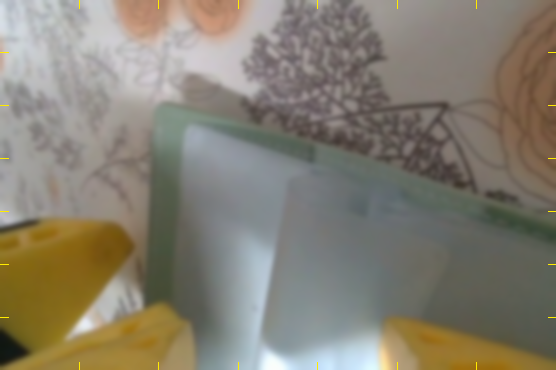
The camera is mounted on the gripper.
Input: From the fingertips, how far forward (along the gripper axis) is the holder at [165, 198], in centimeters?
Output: ~7.2 centimetres
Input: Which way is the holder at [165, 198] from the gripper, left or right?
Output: Left
